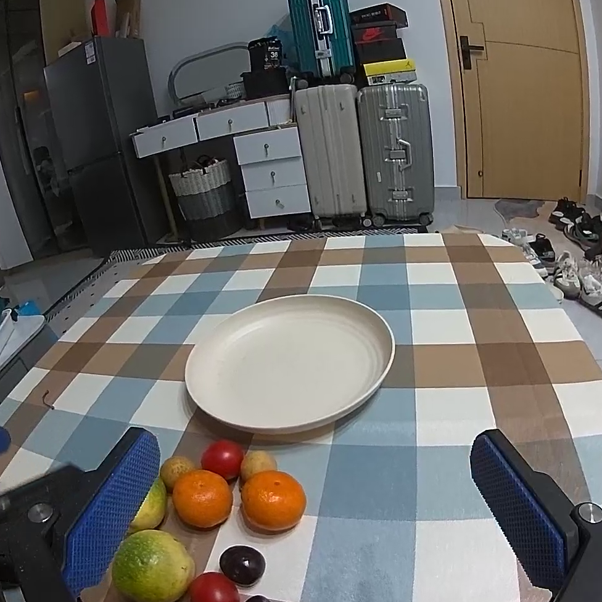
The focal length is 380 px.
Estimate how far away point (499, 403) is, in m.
0.291
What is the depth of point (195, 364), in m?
0.356
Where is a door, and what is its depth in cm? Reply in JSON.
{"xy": [507, 49], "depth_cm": 159.0}
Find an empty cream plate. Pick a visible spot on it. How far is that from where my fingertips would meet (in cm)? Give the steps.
Where the fingertips would meet: pixel (318, 432), depth ≈ 12.9 cm
Empty cream plate: pixel (292, 364), depth ≈ 36.9 cm
Forward = object depth - fingertip depth = 36.9 - 12.9 = 24.0 cm
Right of the fingertips ≈ -2.4 cm
Down from the fingertips ≈ -0.1 cm
Distance = √(forward² + right² + down²) = √(24.0² + (-2.4)² + (-0.1)²) = 24.1 cm
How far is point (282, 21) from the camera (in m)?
1.714
